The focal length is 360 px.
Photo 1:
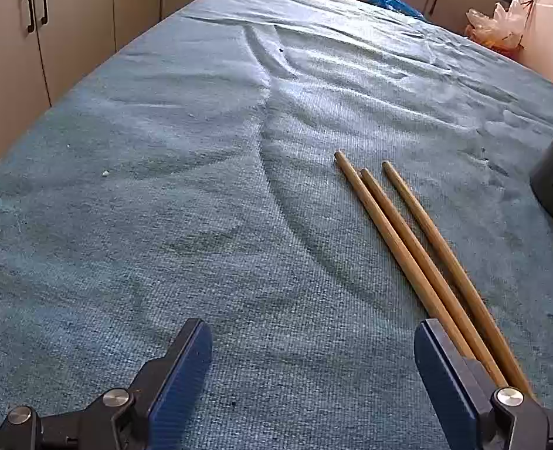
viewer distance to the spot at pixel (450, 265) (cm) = 15.8
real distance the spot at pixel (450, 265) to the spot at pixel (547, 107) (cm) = 37.6
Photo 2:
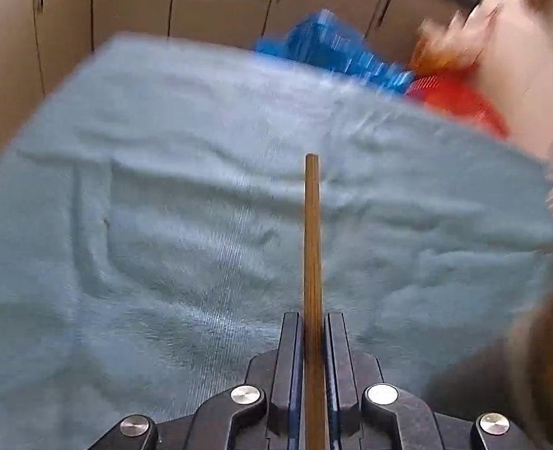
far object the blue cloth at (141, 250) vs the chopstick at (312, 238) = blue cloth
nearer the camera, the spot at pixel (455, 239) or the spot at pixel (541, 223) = spot at pixel (455, 239)
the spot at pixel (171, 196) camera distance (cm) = 24.9
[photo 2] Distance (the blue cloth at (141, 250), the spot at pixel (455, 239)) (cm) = 24.7
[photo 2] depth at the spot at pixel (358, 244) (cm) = 25.7
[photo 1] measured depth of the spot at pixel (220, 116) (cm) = 21.1
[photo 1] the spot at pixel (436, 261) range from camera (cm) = 16.3
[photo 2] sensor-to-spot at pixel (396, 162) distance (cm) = 33.1
